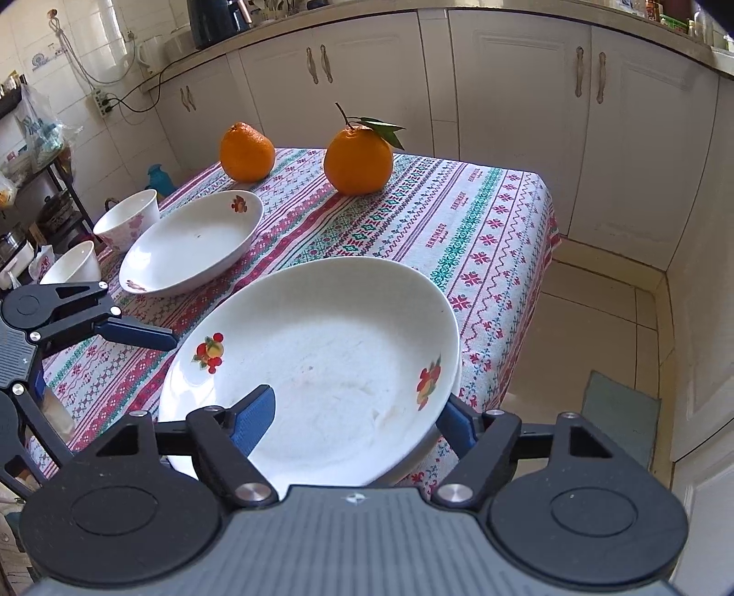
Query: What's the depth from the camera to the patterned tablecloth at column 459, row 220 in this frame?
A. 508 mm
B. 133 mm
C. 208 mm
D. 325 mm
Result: D. 325 mm
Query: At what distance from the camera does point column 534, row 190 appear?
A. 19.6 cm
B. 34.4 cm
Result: B. 34.4 cm
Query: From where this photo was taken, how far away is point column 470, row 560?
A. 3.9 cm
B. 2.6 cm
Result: A. 3.9 cm
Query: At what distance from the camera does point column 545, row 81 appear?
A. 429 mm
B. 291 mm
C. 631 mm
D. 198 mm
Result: C. 631 mm
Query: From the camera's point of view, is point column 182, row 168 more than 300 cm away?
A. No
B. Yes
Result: A. No
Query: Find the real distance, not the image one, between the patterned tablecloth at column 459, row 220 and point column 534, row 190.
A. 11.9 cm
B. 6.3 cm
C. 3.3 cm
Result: A. 11.9 cm
